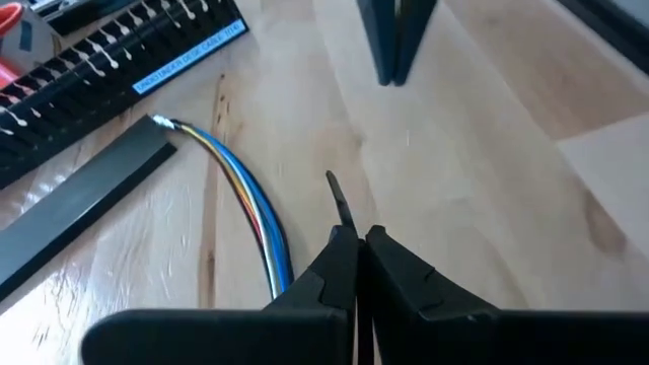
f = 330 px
Question: my fingertips and the black strip seen at (53, 223), less than 400 millimeters apart?
Answer: yes

